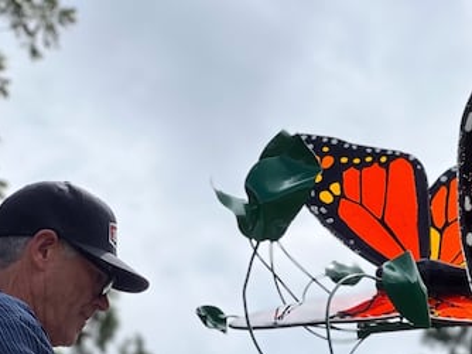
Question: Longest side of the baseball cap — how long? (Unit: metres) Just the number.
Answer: 0.30

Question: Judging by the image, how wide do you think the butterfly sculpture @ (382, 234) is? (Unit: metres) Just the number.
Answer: 0.45

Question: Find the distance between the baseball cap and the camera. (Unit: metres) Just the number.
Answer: 3.46

